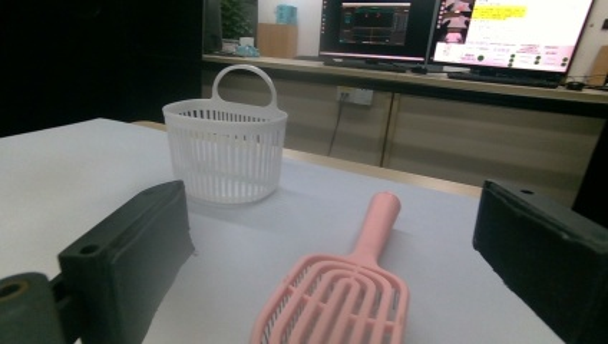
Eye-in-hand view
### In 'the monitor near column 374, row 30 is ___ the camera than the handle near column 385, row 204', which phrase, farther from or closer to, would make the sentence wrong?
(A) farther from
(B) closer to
B

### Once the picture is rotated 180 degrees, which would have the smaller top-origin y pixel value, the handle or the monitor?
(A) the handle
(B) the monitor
A

